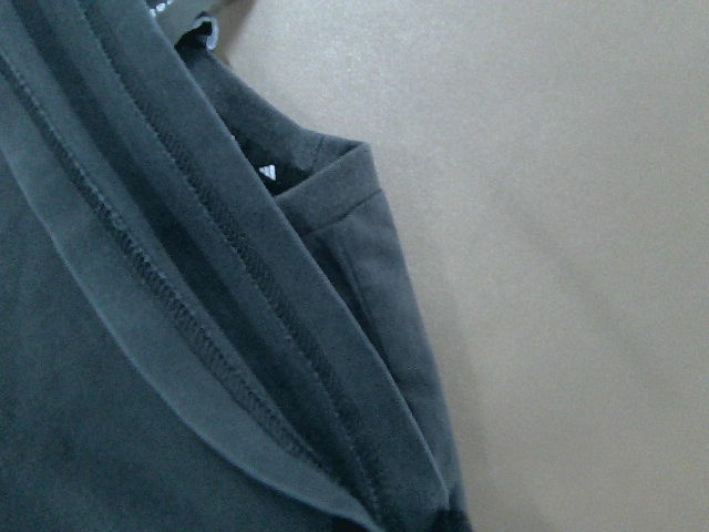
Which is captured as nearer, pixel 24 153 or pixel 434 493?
pixel 434 493

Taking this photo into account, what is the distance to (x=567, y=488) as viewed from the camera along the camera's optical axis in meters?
0.152

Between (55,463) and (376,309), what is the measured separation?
114 mm

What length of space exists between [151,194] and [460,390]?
117 millimetres

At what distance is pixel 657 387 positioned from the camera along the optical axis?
6.04 inches

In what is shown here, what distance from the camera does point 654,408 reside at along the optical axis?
0.501 feet

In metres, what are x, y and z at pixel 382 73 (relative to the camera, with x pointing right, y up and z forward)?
(0.009, 0.066, 0.177)

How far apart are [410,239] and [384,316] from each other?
28mm

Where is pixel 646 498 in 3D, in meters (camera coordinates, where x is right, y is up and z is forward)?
(0.085, -0.069, 0.149)

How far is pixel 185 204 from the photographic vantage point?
6.41 inches

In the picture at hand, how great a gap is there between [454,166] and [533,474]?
99mm

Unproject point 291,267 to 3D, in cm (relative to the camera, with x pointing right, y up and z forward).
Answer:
(-2.0, -0.1, 15.8)

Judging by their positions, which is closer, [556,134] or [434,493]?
[434,493]

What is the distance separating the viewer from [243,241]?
0.159m

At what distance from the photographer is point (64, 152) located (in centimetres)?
17.0

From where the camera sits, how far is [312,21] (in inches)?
7.20

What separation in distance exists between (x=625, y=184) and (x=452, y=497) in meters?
0.111

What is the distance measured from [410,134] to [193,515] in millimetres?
140

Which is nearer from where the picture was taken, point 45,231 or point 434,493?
point 434,493

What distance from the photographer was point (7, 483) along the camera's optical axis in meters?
0.163

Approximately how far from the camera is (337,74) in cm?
17.9
